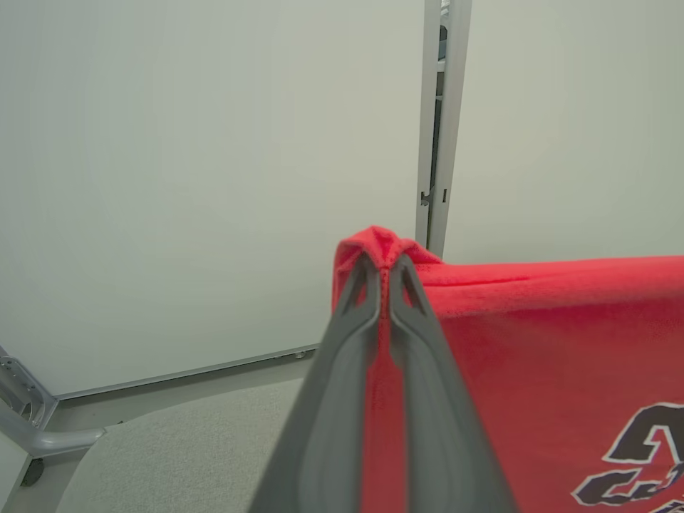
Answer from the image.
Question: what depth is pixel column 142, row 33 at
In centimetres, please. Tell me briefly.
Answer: From the lens, pixel column 142, row 33 is about 53.1 cm away.

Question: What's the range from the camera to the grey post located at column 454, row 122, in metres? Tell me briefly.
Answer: The depth of the grey post located at column 454, row 122 is 0.676 m.

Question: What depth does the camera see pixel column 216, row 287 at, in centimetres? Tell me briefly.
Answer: In camera coordinates, pixel column 216, row 287 has a depth of 81.6 cm.

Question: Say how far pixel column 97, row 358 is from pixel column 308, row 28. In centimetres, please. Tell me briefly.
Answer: Pixel column 97, row 358 and pixel column 308, row 28 sit about 88.5 cm from each other.

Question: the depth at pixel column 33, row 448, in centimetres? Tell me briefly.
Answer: Pixel column 33, row 448 is at a depth of 80.5 cm.

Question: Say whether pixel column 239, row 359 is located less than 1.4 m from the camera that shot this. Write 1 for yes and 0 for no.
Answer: 1

